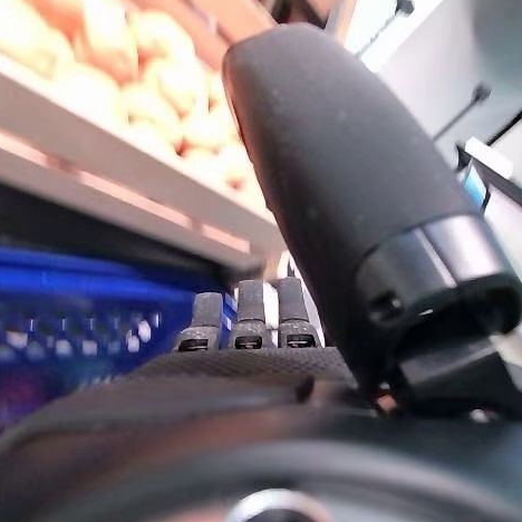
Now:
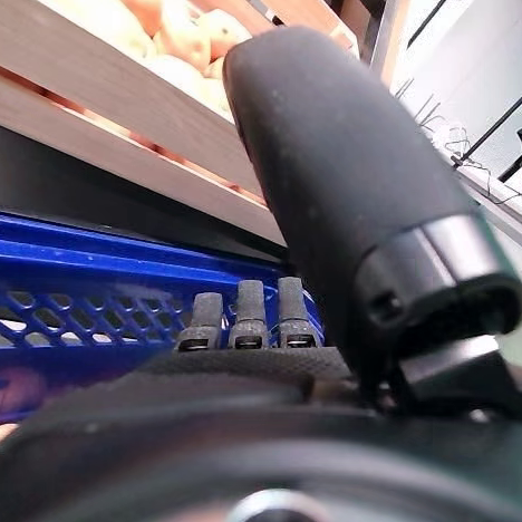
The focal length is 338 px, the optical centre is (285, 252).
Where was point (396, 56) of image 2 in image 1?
hidden
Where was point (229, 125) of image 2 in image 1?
[140, 146]
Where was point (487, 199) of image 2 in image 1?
hidden
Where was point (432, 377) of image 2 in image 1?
on the gripper
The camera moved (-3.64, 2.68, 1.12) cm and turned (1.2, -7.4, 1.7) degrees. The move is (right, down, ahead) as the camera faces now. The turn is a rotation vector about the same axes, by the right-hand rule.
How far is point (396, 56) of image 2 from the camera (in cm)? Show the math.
Same point in image 1: hidden, so can't triangulate
Depth by eye ≈ 47.6 cm
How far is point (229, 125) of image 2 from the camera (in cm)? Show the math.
Same point in image 1: (140, 146)
Lens distortion: small
Without the rotation = (140, 146) rotated by (-1.2, 7.4, -1.7) degrees = (187, 162)
Parallax in x = 187 − 229 = -42 px
Pixels from centre = 187 − 285 = -98 px
Depth = (focal length × move right − pixels from centre × move ahead) ÷ parallax = (338 × (-3.64) − (-98) × 1.12) ÷ (-42) = (-1230.32 − (-109.76)) ÷ (-42) = -1120.56 ÷ (-42) = 26.7 cm
